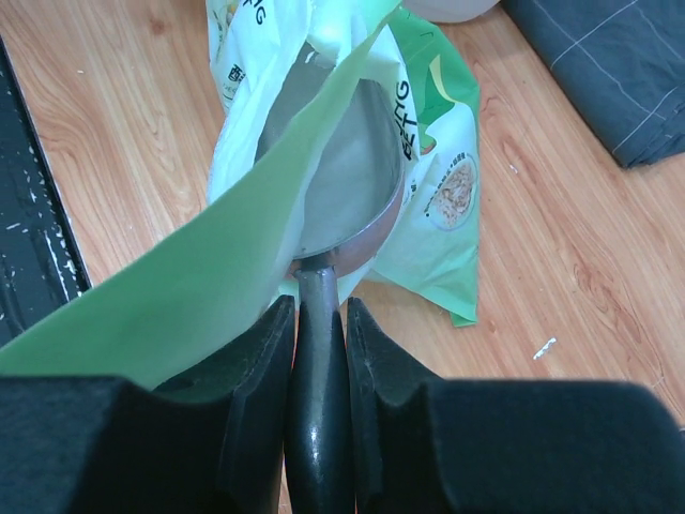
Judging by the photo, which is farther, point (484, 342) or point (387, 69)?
point (484, 342)

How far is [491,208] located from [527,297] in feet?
0.26

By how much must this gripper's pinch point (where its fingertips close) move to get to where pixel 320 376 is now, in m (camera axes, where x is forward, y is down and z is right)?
(-0.035, 0.014, 0.001)

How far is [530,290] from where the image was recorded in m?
0.34

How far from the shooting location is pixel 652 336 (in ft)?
1.15

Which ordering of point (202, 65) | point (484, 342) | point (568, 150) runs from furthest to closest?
point (568, 150) > point (202, 65) > point (484, 342)

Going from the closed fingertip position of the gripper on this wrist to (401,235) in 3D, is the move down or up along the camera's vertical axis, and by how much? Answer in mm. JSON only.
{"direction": "up", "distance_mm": 31}

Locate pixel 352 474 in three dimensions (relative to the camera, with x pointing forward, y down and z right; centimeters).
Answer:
(10.2, 5.4, 0.3)

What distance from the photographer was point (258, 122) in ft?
0.49

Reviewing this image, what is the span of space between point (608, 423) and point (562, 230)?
37.4 centimetres

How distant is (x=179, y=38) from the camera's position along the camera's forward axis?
0.35m

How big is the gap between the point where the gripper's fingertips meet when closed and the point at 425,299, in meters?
0.19

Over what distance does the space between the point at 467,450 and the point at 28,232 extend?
0.35 meters

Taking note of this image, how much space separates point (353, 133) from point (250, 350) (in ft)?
0.33

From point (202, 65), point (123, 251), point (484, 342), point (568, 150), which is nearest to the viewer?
point (123, 251)

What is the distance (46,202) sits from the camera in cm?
30.2

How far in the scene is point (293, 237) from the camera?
0.448 ft

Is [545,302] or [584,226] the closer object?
[545,302]

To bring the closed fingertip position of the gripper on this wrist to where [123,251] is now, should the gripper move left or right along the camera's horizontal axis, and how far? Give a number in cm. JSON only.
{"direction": "left", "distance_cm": 15.1}

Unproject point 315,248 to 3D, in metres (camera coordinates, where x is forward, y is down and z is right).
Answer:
(0.142, -0.002, -0.008)

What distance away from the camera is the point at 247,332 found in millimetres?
108

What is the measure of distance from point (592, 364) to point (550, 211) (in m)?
0.13

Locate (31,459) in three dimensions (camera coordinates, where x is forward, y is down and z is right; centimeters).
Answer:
(3.0, 1.5, -2.3)

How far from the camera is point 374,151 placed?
16.4 cm

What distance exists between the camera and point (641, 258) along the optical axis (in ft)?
1.20

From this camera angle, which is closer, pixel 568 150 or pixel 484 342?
pixel 484 342

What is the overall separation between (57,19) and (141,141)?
0.13 m
